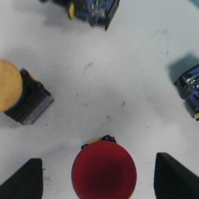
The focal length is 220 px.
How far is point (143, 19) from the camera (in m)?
0.224
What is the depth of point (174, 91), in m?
0.209
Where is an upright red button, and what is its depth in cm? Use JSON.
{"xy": [104, 179], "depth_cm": 12.8}
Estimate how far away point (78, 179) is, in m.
0.131
